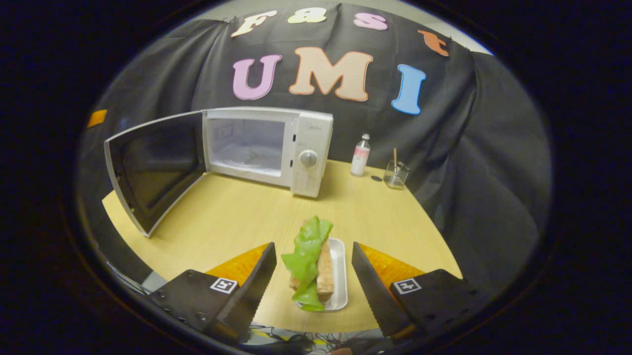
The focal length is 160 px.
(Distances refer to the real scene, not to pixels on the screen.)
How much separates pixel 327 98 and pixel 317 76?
0.135 metres

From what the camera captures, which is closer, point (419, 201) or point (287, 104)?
point (287, 104)

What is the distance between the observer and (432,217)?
75.5 cm

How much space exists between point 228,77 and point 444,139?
1215 millimetres

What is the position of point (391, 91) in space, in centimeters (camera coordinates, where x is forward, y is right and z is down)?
(54.4, 33.3, -45.6)

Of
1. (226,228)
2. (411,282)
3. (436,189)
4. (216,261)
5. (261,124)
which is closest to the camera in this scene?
(411,282)

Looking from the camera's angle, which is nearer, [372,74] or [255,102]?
[372,74]

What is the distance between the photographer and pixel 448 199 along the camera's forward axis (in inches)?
25.76

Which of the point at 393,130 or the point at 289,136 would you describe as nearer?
the point at 289,136

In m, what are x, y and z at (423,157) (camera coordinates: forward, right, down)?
(0.685, 0.558, -0.144)

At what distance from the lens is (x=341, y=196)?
478 mm

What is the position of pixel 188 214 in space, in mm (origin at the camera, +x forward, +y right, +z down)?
(279, -314, 92)

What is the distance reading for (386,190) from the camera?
0.565 metres

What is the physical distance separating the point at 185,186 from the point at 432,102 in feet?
3.475

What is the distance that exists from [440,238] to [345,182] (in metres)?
0.402

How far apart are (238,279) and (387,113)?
0.772 meters

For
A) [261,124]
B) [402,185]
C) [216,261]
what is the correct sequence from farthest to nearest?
[402,185]
[261,124]
[216,261]

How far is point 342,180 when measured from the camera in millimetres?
586

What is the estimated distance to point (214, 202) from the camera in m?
0.344

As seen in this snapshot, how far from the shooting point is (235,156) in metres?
0.491

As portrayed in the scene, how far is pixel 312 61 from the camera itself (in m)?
0.512

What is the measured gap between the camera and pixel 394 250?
29.4 cm

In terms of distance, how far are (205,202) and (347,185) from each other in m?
0.459
